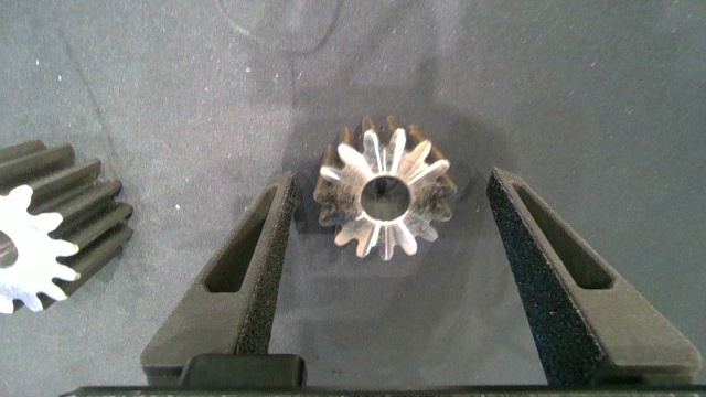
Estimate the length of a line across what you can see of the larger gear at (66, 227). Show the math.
Actual size ≈ 5.1 cm
Edge pixels: (66, 146), (66, 298)
Size in the image = 298 - 146 = 152 px
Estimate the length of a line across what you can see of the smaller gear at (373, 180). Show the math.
Actual size ≈ 4.0 cm
Edge pixels: (340, 143), (426, 240)
Size in the image = √((426 - 340)² + (240 - 143)²) = 130 px
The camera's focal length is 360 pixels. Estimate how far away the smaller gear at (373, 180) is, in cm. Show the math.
Depth = focal length · actual size / size in the image = 360 · 4.0 / 130 = 11.1 cm
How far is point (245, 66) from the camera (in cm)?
11.5
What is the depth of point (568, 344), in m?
0.075
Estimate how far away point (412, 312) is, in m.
0.153
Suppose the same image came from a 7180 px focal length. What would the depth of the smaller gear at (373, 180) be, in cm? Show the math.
Depth = focal length · actual size / size in the image = 7180 · 4.0 / 130 = 220.9 cm
